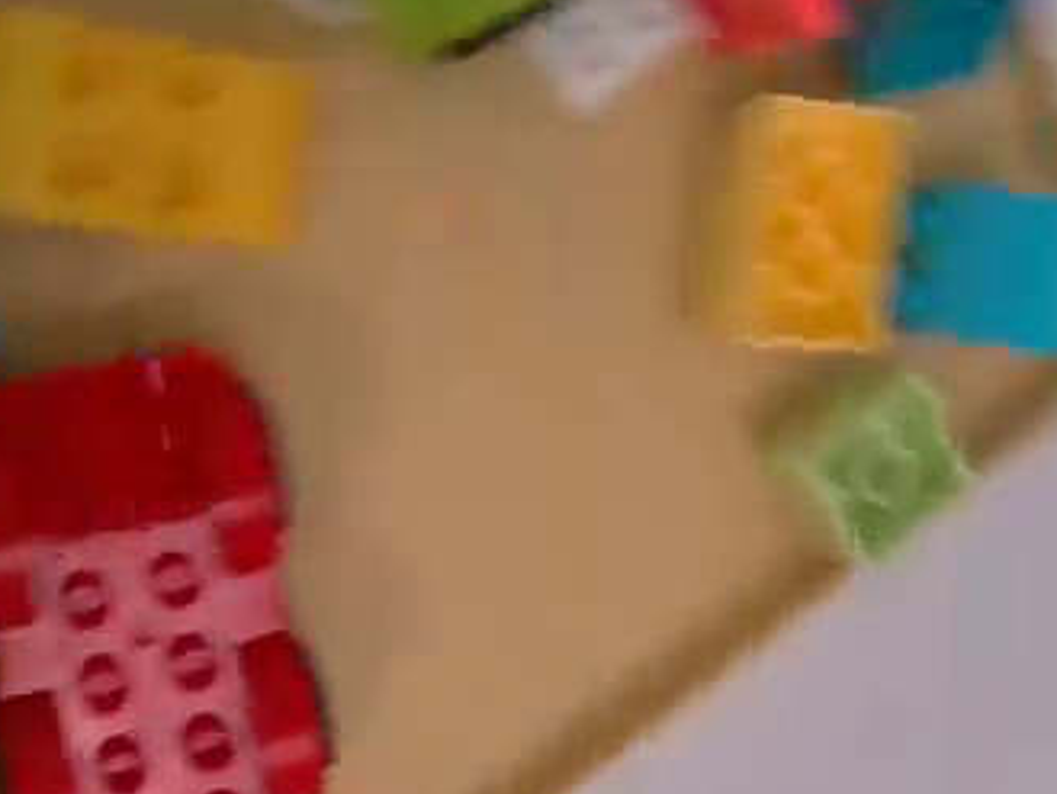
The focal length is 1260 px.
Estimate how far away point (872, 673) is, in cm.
30.8
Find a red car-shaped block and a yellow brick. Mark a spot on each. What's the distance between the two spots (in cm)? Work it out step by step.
Red car-shaped block: at (142, 615), depth: about 22.0 cm
Yellow brick: at (126, 120), depth: about 21.0 cm
Offset across the image: about 8.4 cm
Depth offset = 22.0 - 21.0 = 1.0 cm
Total distance = sqrt(offset across the image^2 + depth offset^2) = sqrt(8.4^2 + 1.0^2) = 8.5 cm
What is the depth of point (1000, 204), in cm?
26.0
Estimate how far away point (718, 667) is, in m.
0.29
